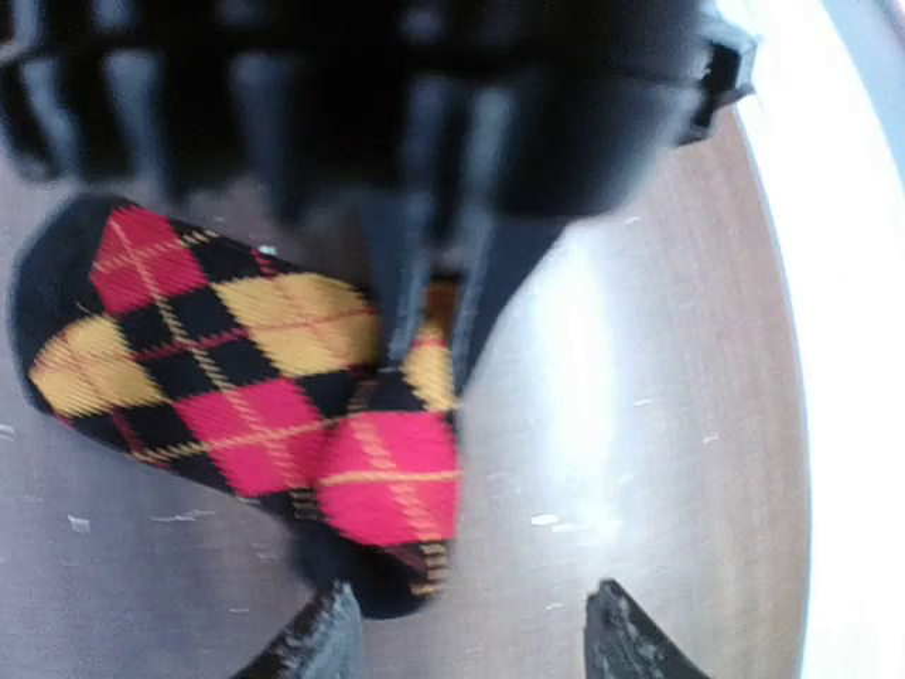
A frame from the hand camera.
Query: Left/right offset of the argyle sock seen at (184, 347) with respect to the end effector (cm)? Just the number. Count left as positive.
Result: 9
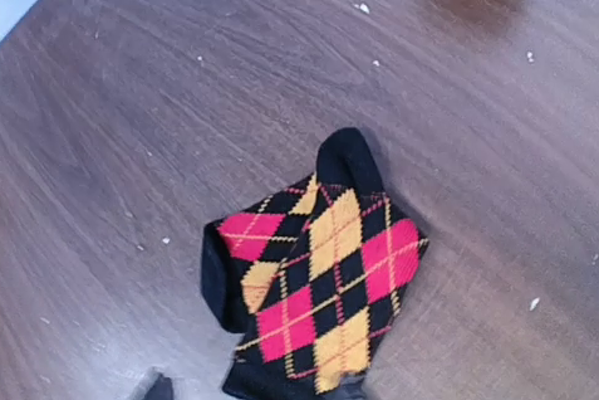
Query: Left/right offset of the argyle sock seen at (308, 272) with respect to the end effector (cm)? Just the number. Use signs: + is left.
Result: -4
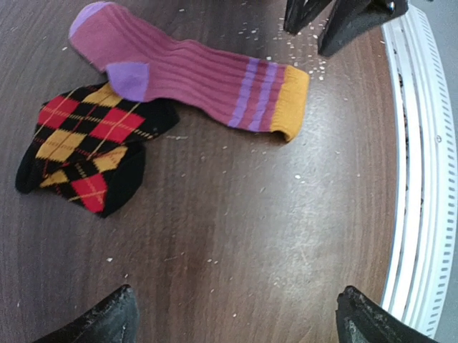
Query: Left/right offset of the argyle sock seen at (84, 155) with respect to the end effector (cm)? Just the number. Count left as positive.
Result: 14
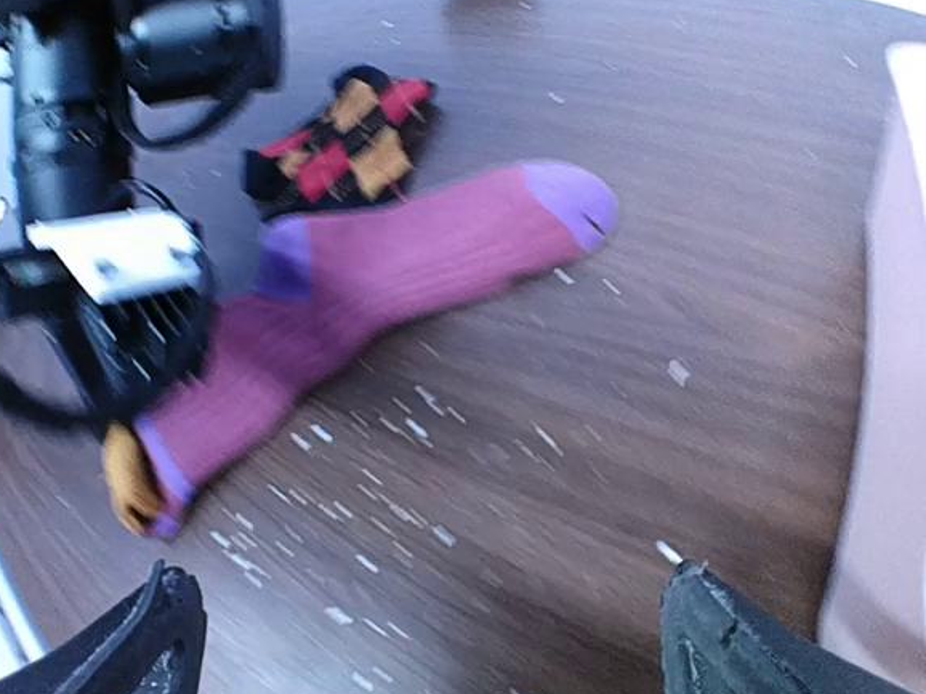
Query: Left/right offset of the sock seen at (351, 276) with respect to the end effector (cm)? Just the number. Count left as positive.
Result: 3
